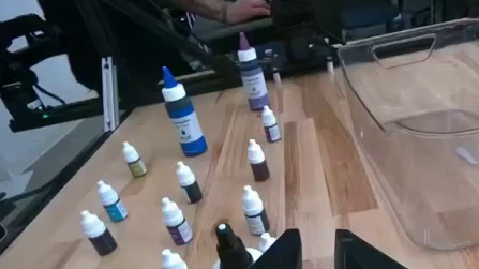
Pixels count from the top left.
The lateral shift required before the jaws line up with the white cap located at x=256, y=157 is 45 millimeters left.
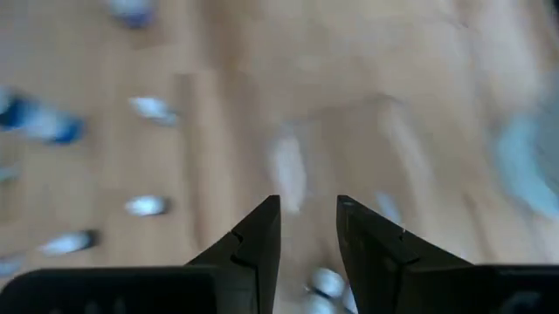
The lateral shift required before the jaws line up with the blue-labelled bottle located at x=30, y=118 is 237 millimeters left.
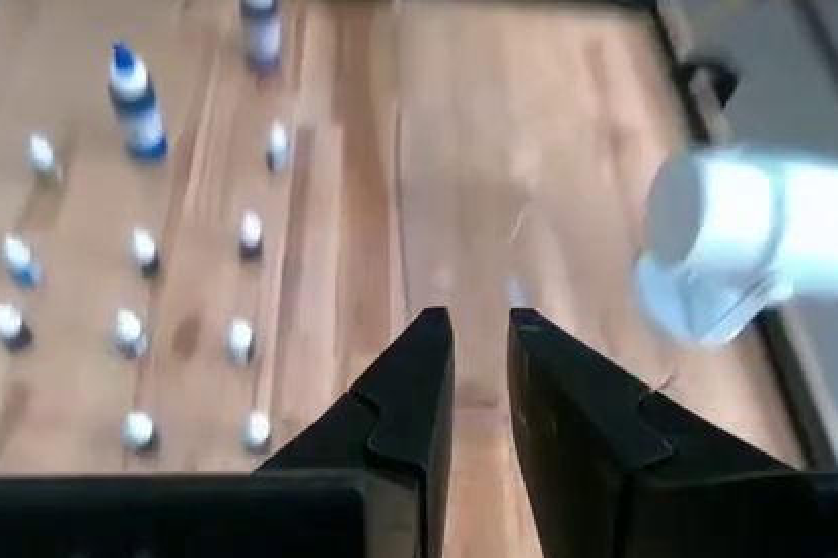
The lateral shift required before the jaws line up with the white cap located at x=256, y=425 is 128 millimeters left.
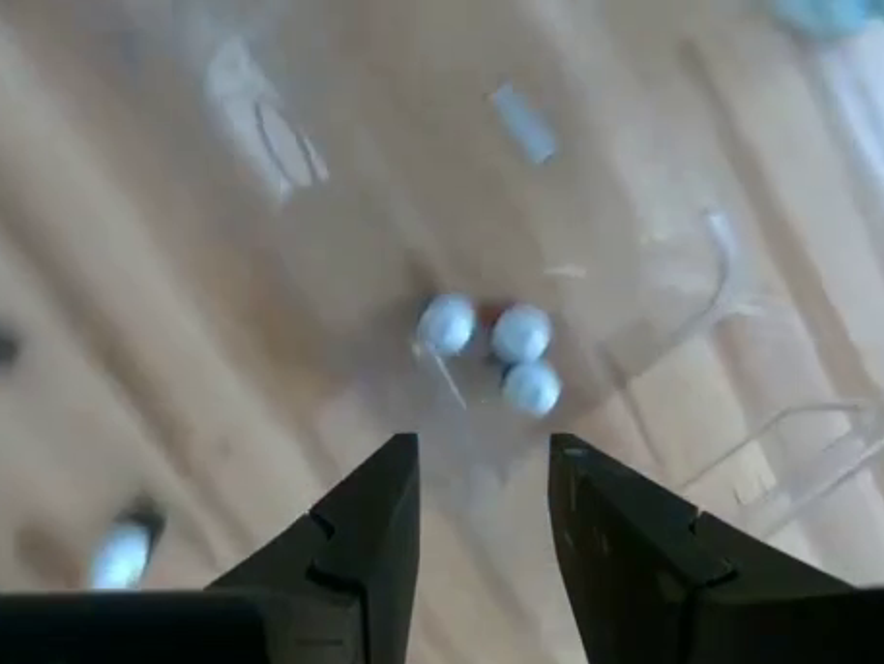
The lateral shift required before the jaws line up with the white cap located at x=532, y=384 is 26 millimeters right.
